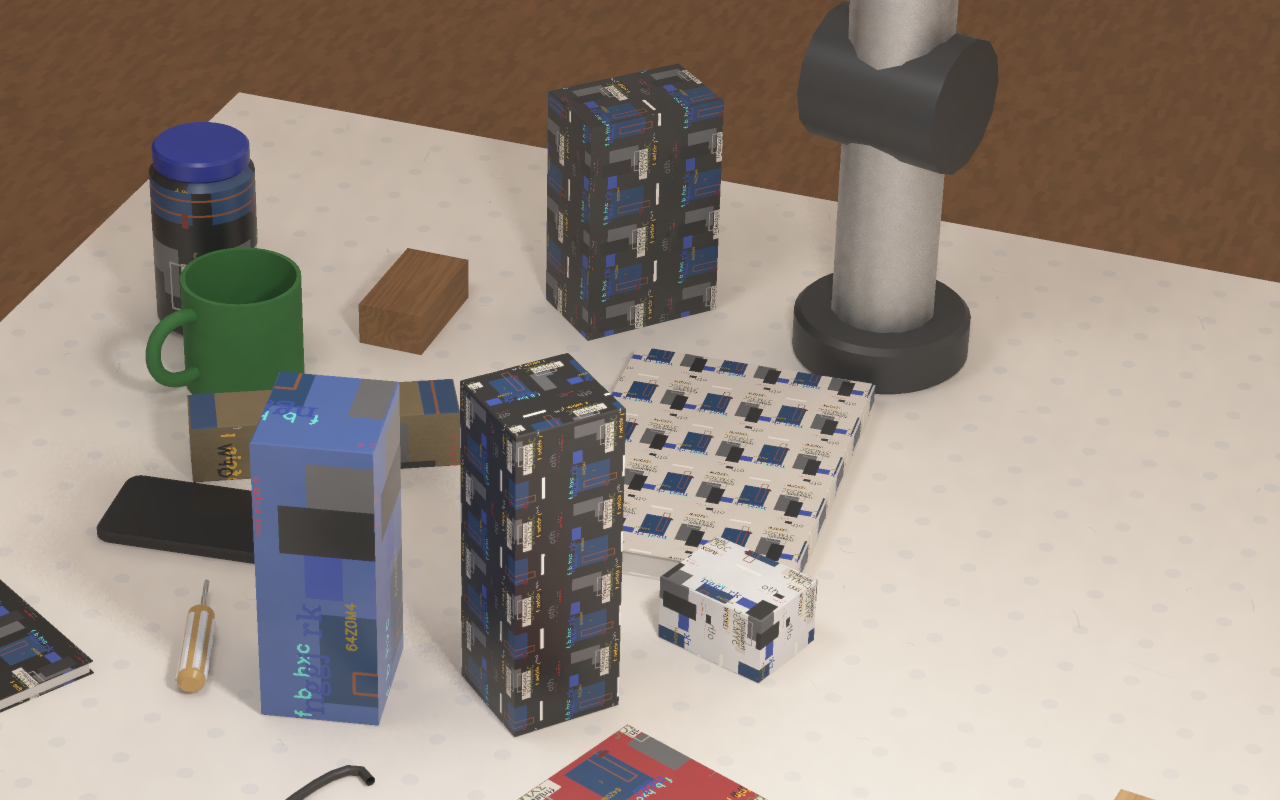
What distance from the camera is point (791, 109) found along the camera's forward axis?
13.252ft

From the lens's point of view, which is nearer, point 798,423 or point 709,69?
point 798,423

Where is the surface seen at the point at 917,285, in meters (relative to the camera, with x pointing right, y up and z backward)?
(0.183, 0.076, -2.220)

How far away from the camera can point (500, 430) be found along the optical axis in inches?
71.39

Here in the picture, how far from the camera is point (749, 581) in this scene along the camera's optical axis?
6.439 ft

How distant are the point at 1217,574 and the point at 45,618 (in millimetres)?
710

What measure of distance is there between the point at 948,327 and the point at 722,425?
0.184 m

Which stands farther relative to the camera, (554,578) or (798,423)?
(798,423)

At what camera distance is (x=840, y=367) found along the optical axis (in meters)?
2.226

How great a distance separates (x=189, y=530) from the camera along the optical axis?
6.757 ft

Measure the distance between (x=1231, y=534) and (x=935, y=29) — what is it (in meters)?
0.368

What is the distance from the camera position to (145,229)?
2.402 metres

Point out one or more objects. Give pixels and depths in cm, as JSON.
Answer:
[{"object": "box", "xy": [328, 547], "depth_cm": 184.9}, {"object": "book", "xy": [731, 457], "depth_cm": 212.8}]

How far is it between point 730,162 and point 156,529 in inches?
76.14

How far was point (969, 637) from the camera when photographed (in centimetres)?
199.7

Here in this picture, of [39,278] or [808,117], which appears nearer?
[808,117]

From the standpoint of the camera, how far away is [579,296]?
2.276 meters

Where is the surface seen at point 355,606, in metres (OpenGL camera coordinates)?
(-0.158, -0.115, -1.867)
